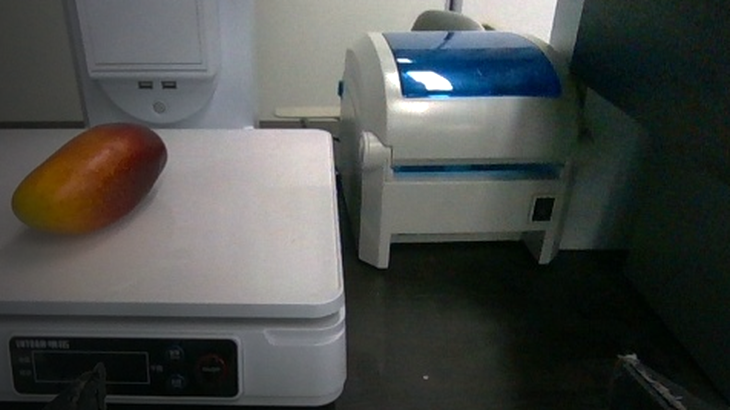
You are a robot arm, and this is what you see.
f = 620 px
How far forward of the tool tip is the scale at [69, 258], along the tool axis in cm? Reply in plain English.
24.9 cm from the fingertips.
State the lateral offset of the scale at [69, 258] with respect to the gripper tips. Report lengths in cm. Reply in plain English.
Maybe 15.3 cm left.
